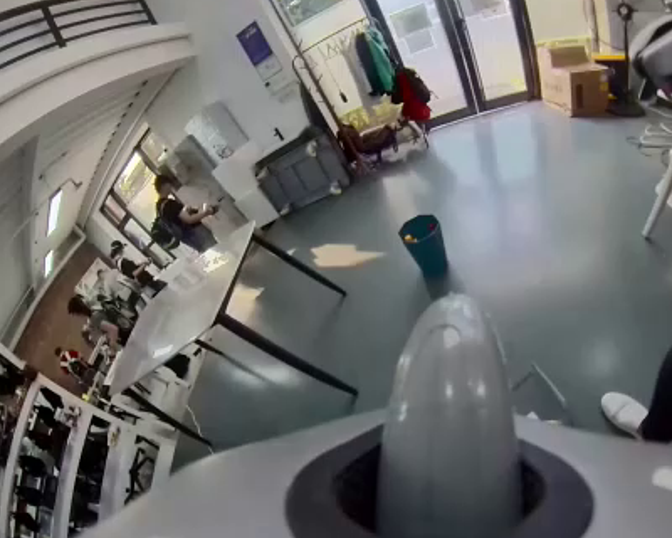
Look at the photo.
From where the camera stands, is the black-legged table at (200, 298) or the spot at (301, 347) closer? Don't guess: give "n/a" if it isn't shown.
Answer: black-legged table at (200, 298)
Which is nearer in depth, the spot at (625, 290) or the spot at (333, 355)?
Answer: spot at (625, 290)
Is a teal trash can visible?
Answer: yep
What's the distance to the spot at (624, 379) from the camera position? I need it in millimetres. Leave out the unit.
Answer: 433
